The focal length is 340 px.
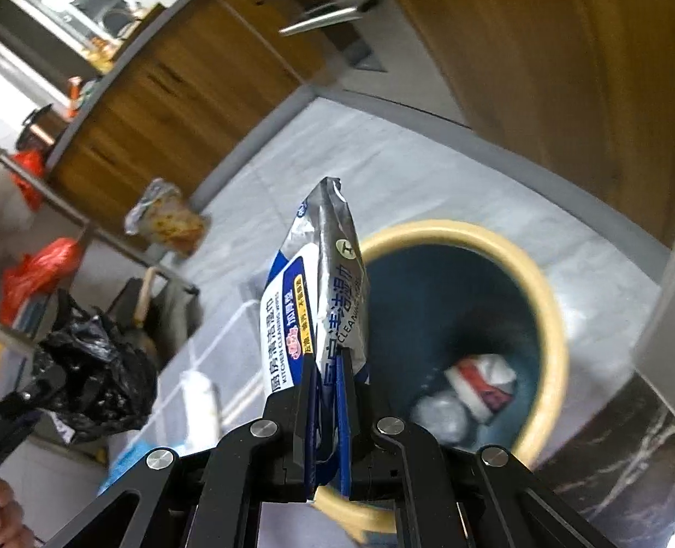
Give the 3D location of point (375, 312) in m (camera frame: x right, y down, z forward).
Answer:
(0.043, 0.043, 0.378)

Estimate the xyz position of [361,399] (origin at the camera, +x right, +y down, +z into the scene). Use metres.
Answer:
(0.007, 0.036, 0.093)

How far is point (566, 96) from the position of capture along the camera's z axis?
0.879 ft

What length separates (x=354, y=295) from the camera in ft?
0.422

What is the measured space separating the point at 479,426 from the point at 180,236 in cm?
124.3

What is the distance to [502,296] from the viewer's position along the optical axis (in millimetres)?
274

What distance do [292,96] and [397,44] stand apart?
102.4 centimetres

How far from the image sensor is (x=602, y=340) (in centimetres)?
34.6

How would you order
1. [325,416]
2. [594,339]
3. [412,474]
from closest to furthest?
[412,474]
[325,416]
[594,339]

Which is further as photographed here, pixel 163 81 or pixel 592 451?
pixel 163 81

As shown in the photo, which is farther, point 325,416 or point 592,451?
point 592,451

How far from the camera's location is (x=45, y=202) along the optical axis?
1118 mm

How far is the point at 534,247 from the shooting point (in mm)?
481

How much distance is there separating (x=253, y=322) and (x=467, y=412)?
1.009ft

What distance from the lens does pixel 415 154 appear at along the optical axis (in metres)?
0.782

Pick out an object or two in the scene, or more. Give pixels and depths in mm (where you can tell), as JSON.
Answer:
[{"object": "waste bin", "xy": [545, 301], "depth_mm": 195}, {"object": "metal rack", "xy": [43, 189]}]

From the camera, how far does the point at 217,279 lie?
106.4 cm

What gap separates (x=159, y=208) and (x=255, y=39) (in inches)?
32.28
